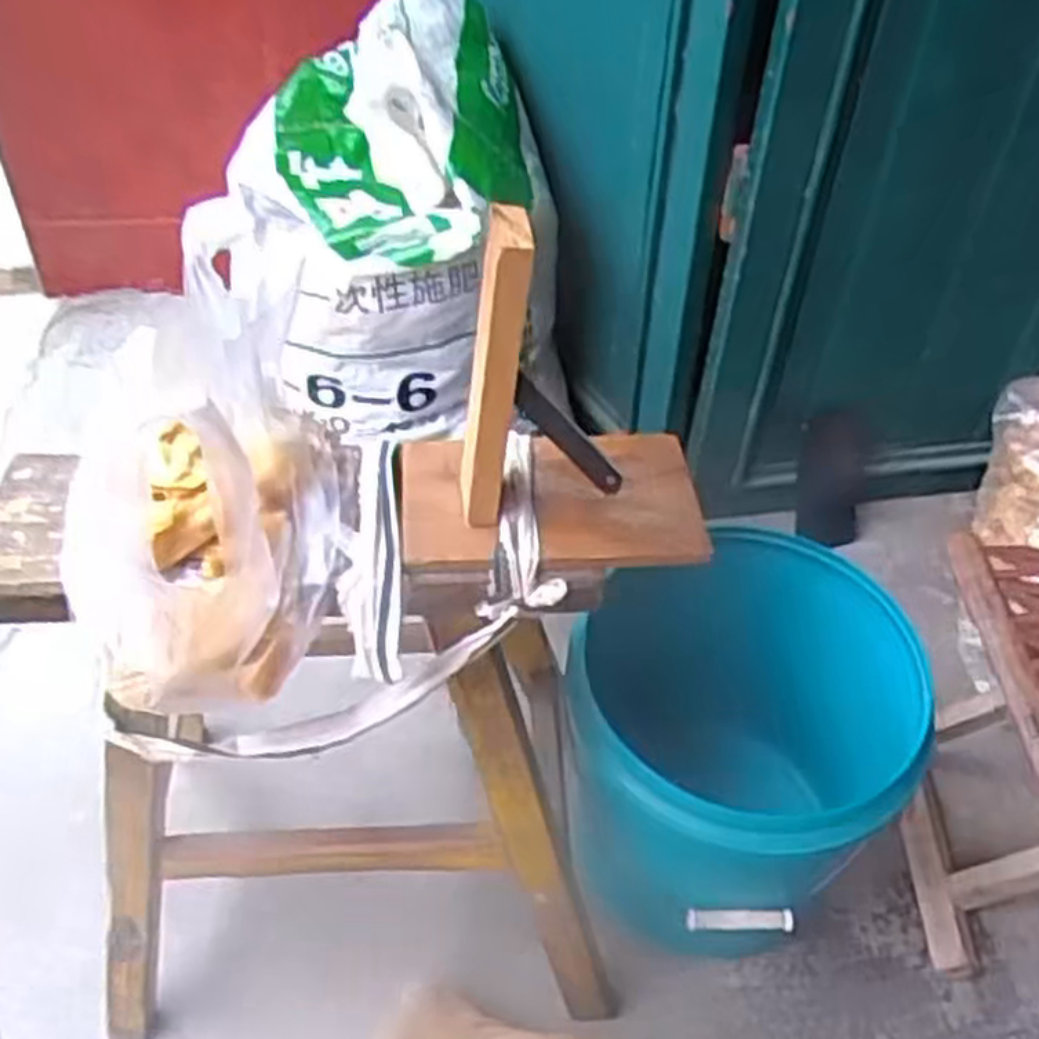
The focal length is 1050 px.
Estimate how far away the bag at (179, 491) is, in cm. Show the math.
Endpoints: (199, 297), (199, 711)
Real size ~ 23.4 cm
Size in pixels = 711 - 297 = 414 px
Distance = focal length * real size / size in pixels = 1050 * 23.4 / 414 = 59.3 cm
